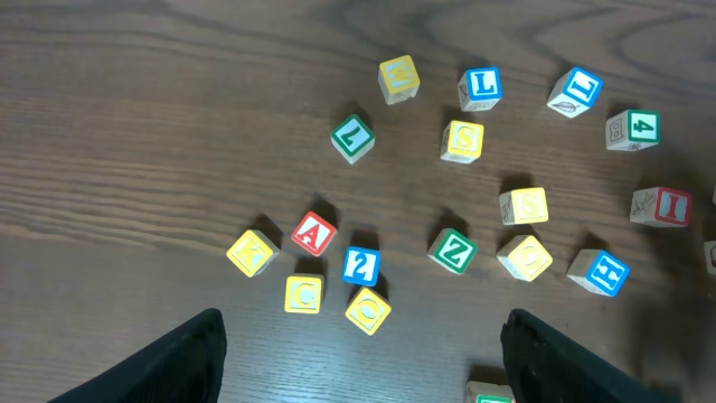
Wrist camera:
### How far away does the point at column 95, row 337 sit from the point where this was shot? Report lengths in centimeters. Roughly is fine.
33 centimeters, roughly.

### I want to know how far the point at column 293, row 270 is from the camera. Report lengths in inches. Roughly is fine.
13 inches.

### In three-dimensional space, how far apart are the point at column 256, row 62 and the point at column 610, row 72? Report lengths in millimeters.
The distance is about 357 millimeters.

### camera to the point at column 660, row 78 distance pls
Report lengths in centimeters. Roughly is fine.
Its depth is about 36 centimeters.

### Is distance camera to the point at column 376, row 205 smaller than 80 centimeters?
yes

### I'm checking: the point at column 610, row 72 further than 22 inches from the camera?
no

